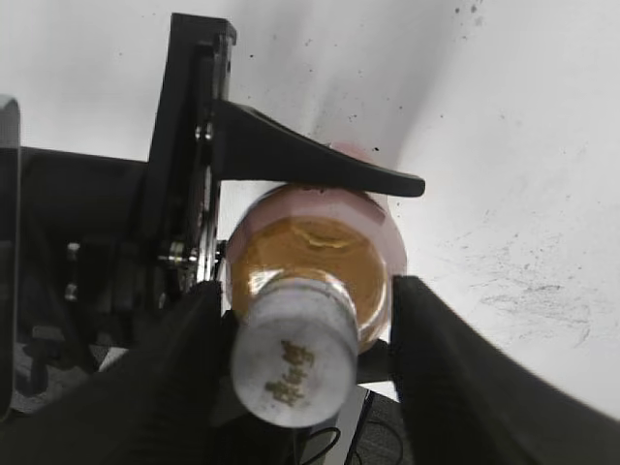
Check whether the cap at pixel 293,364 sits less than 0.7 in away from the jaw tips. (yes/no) no
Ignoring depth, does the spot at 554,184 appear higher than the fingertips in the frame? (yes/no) yes
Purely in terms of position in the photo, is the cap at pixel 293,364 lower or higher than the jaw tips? lower
